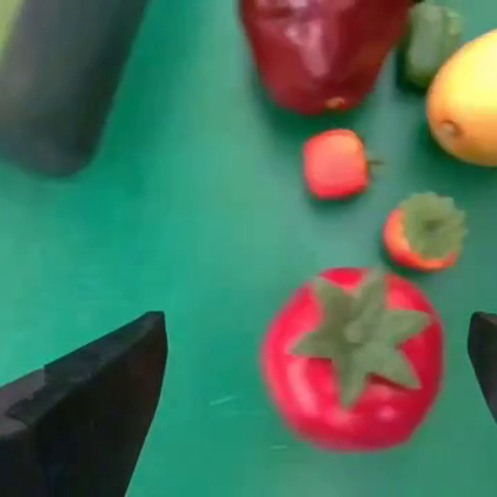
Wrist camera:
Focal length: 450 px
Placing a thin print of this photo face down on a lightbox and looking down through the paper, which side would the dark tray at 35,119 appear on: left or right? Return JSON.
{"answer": "right"}

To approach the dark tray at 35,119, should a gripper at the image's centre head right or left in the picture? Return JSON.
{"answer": "left"}

